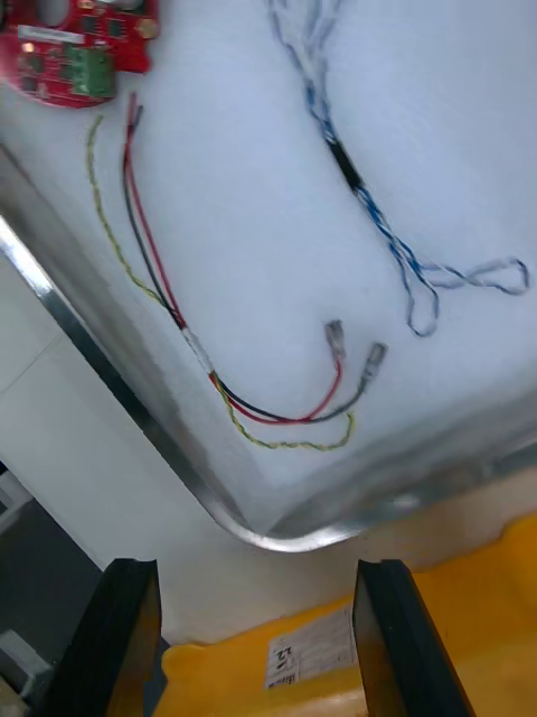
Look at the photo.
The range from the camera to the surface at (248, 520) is 214 mm.
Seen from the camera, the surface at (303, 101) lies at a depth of 166 mm.
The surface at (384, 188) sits 170 mm from the camera.
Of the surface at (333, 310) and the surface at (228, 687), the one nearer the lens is the surface at (333, 310).
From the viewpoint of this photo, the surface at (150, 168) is 188 mm away.
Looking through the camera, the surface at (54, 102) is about 185 mm away.
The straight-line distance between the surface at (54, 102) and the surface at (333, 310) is 148 mm.
